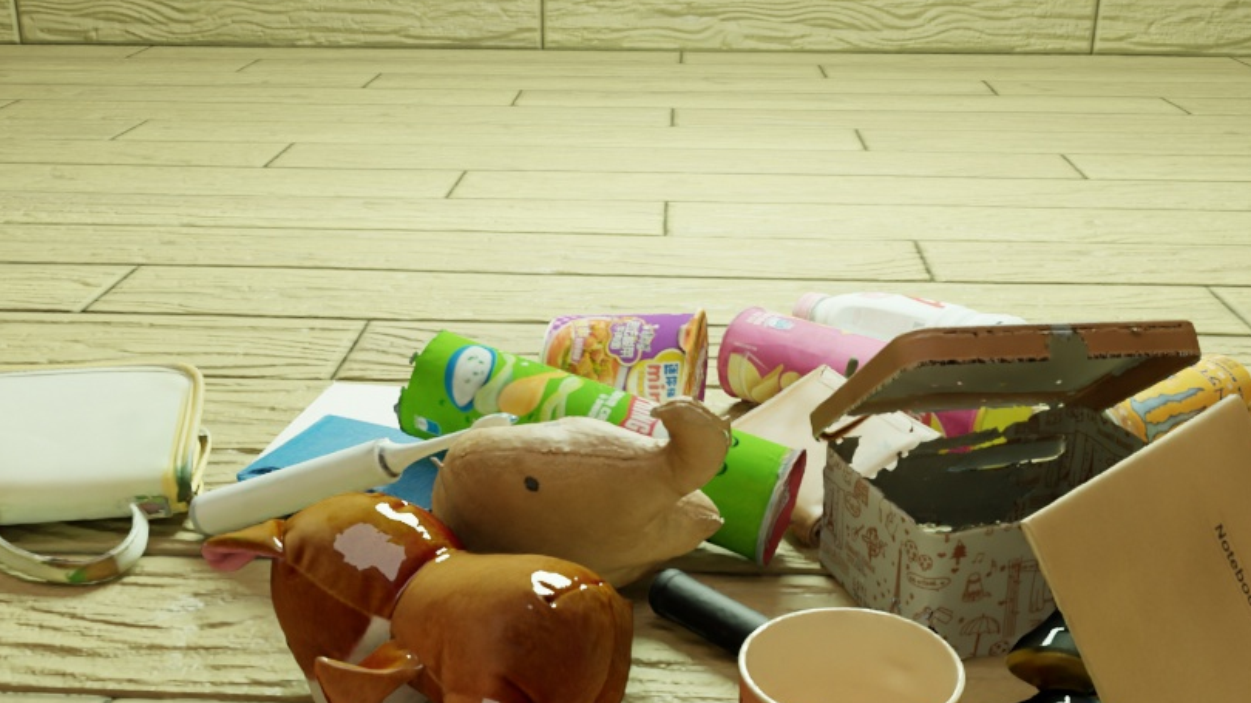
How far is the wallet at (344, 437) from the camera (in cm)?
86.5
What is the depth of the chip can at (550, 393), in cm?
82.8
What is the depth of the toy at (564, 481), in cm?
69.1
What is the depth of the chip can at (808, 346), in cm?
96.7
